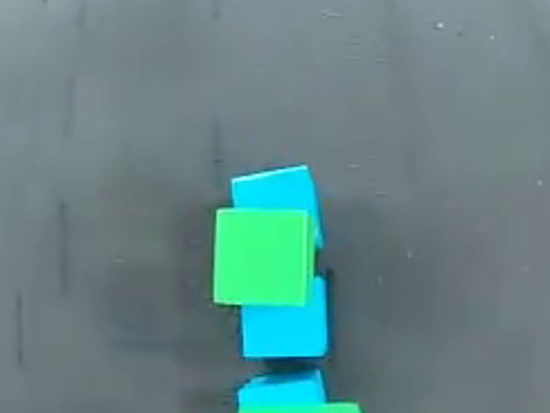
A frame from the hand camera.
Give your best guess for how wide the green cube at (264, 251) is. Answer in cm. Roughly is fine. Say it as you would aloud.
Three centimetres.

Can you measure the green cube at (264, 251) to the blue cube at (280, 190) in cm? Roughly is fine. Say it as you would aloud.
Four centimetres.

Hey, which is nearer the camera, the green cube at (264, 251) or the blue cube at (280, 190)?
The green cube.

